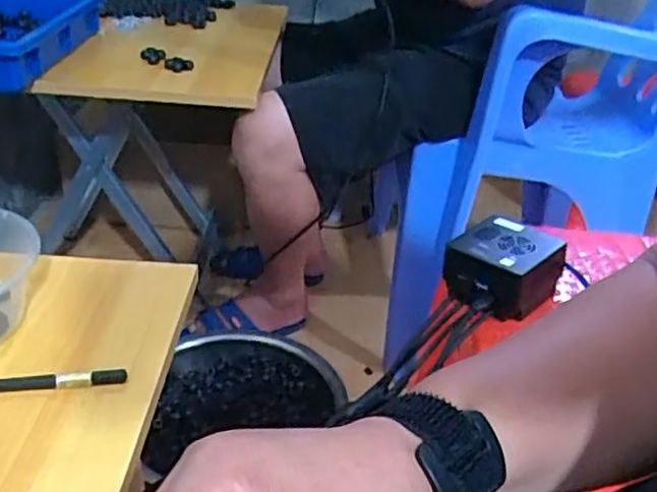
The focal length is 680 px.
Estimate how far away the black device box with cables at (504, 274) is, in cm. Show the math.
Opposite edges: (446, 246), (555, 288)
Physical size ≈ 9.6 cm
Size in the image = √((555 − 446)² + (288 − 246)²) = 117 px
Depth = focal length × physical size ÷ size in the image = 680 × 9.6 ÷ 117 = 55.8 cm
